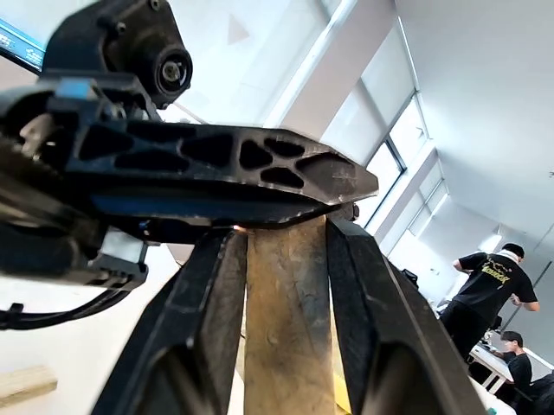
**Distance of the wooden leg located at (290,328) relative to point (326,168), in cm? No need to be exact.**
6 centimetres.

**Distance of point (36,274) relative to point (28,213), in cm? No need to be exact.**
2 centimetres.

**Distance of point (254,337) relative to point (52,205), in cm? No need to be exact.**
8 centimetres.

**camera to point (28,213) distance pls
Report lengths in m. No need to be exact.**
0.08 metres.

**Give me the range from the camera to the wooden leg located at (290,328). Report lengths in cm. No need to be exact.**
9 centimetres.

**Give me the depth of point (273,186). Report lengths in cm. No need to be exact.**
8 centimetres.

